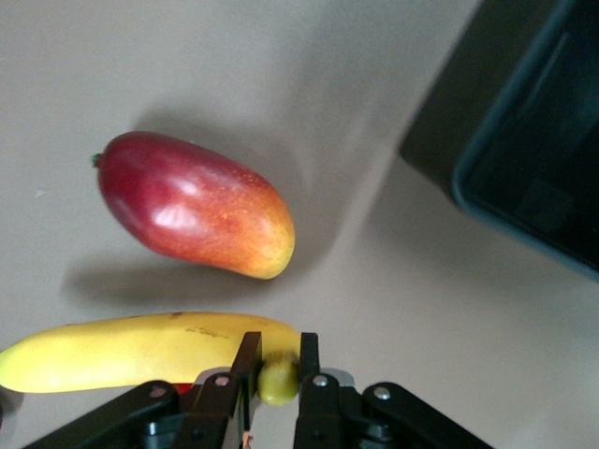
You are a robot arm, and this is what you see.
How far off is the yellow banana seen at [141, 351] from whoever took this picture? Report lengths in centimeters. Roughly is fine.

16

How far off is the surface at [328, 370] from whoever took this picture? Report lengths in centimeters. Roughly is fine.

14

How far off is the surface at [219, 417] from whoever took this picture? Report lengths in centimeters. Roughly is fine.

9

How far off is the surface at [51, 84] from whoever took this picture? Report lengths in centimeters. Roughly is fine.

21

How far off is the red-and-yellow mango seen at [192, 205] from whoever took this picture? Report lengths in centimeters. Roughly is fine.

19

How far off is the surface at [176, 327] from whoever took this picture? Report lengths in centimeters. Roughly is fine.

17

